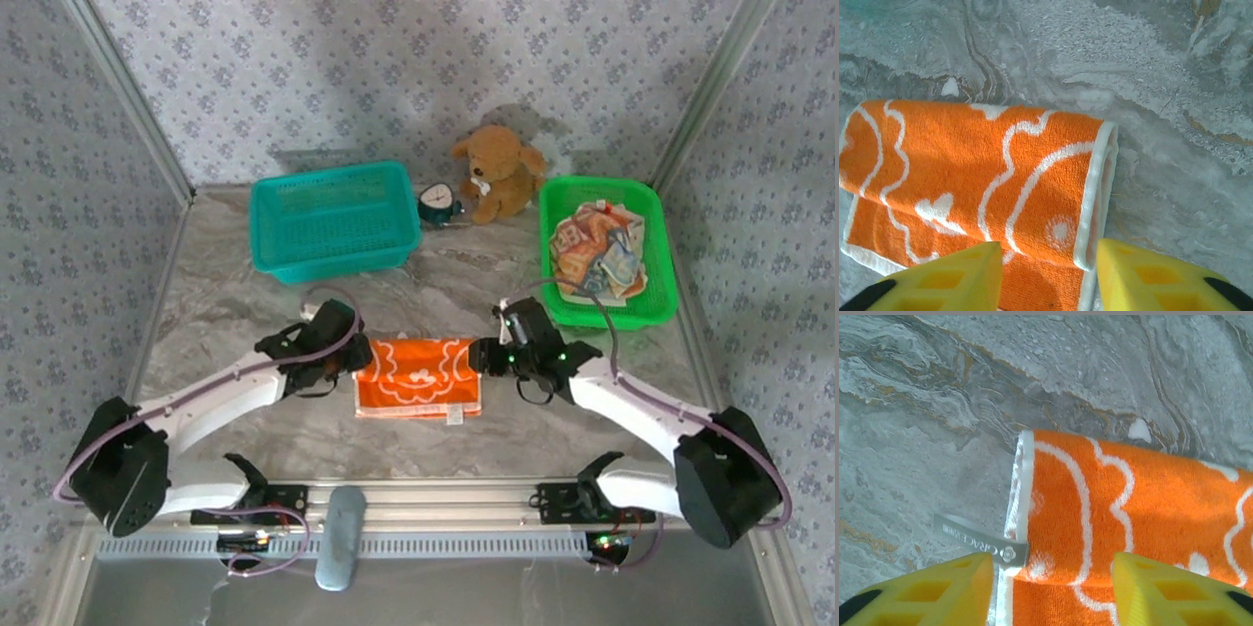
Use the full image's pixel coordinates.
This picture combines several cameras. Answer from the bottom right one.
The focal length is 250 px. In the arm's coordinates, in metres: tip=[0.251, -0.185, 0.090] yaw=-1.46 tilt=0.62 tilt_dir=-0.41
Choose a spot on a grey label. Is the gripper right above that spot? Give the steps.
Grey label: at (977, 541)
Where the gripper would land: (1027, 545)
Gap right in the picture: about -0.023 m
Gap up in the picture: about 0.001 m
Picture right, in the arm's axes = (cos(yaw), sin(yaw)) = (cos(-1.46), sin(-1.46)) = (0.111, -0.994)
Picture up, in the arm's axes = (-sin(yaw), cos(yaw)) = (0.994, 0.111)
Move = gap right * picture right + gap up * picture up = -0.023 * (0.111, -0.994) + 0.001 * (0.994, 0.111) = (-0.002, 0.023) m
Goal = tip + move = (0.251, -0.185) + (-0.002, 0.023) = (0.249, -0.162) m
Distance to move = sqrt((-0.002)^2 + 0.023^2) = 0.023 m
Lined up (within 0.02 m)? 0.023 >= 0.02, so no
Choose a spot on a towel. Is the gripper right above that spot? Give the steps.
Towel: at (1149, 496)
Where the gripper would land: (1027, 545)
Gap right in the picture: about 0.089 m
Gap up in the picture: about 0.024 m
Picture right, in the arm's axes = (cos(yaw), sin(yaw)) = (cos(-1.46), sin(-1.46)) = (0.111, -0.994)
Picture up, in the arm's axes = (-sin(yaw), cos(yaw)) = (0.994, 0.111)
Move = gap right * picture right + gap up * picture up = 0.089 * (0.111, -0.994) + 0.024 * (0.994, 0.111) = (0.034, -0.086) m
Goal = tip + move = (0.251, -0.185) + (0.034, -0.086) = (0.285, -0.271) m
Distance to move = sqrt(0.034^2 + (-0.086)^2) = 0.092 m
Lined up (within 0.02 m)? 0.092 >= 0.02, so no
